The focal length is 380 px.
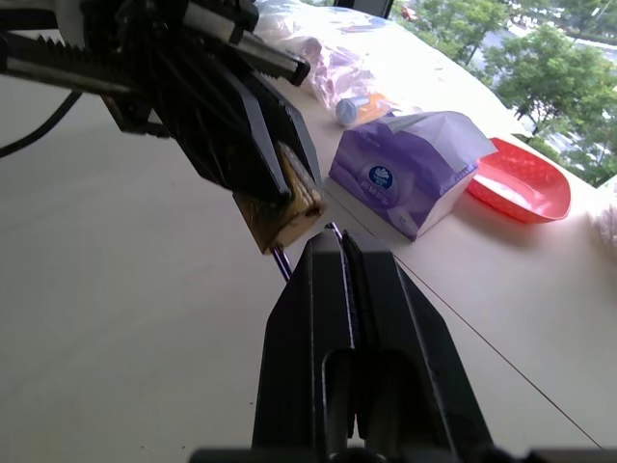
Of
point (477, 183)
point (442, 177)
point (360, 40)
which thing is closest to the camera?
point (442, 177)

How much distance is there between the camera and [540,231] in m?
0.450

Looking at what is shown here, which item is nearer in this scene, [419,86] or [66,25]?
[66,25]

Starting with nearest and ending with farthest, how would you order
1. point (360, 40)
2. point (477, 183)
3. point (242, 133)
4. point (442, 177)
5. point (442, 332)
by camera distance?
point (442, 332), point (242, 133), point (442, 177), point (477, 183), point (360, 40)

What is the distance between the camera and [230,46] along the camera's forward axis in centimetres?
13.1

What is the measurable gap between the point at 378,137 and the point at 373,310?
1.028 ft

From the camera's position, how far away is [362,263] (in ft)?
0.241

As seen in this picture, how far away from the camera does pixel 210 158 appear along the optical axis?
112mm

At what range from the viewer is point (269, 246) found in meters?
0.110

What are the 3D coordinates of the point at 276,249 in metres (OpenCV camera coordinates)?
(-0.008, 0.005, 0.113)

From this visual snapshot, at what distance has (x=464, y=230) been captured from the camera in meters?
0.407

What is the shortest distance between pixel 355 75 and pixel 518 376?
394 mm

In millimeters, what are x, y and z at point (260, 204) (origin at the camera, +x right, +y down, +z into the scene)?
(-12, -8, 108)

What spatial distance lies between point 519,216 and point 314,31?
0.384 metres

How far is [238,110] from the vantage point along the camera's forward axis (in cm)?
10.6

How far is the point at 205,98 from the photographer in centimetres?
11.0

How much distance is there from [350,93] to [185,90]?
0.417 m

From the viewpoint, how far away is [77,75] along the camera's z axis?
0.377ft

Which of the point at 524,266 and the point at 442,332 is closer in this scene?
the point at 442,332

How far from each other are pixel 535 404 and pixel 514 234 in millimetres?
218

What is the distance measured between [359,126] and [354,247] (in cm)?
31.3

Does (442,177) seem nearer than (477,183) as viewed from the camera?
Yes

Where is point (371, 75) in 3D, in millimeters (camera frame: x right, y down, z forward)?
(91, -209, 502)
